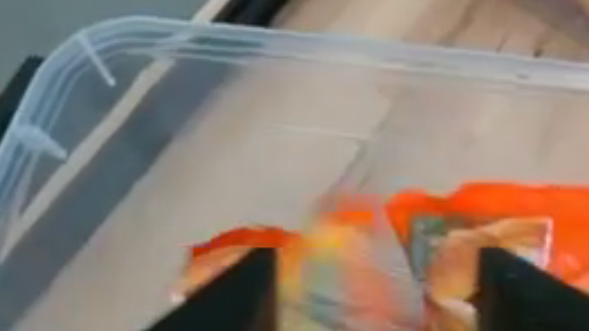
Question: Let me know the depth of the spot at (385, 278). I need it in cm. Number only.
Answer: 28.2

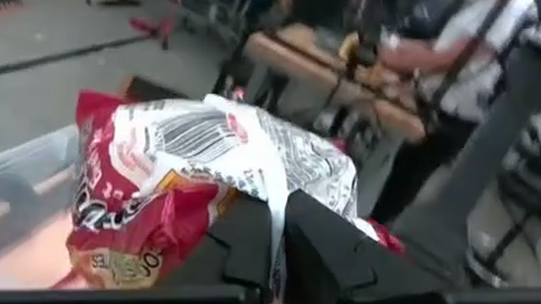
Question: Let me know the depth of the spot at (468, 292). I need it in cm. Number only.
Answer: 3.8

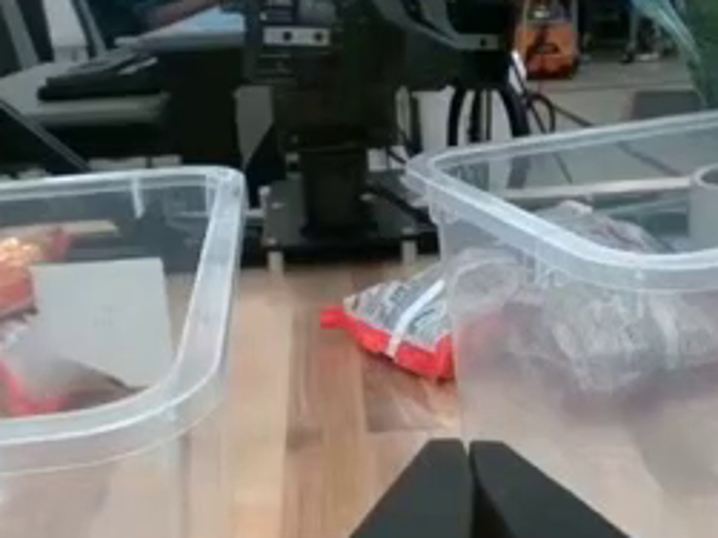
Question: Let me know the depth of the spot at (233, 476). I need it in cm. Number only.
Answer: 45.8

